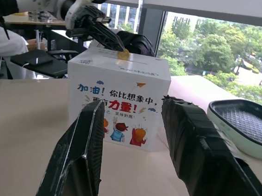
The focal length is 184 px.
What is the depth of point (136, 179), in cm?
27.9
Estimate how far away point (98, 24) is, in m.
0.34
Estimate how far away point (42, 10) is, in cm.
36.0
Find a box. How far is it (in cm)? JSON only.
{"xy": [118, 101], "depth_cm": 30.1}
